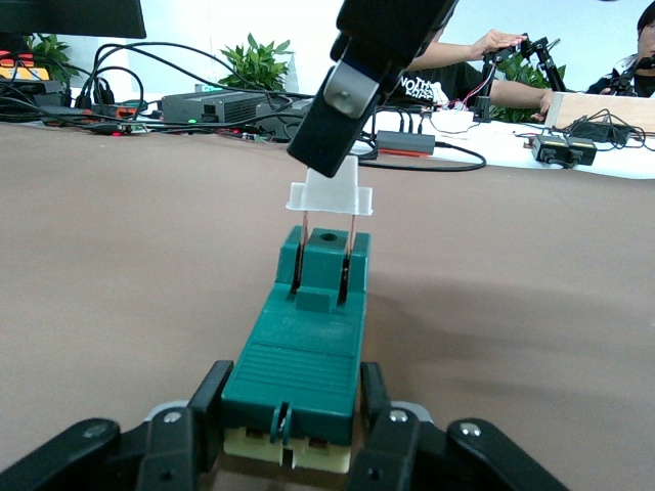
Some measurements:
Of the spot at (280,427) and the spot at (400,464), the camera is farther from the spot at (280,427).
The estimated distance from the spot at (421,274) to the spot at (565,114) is 104 centimetres.
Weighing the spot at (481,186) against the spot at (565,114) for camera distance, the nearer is the spot at (481,186).
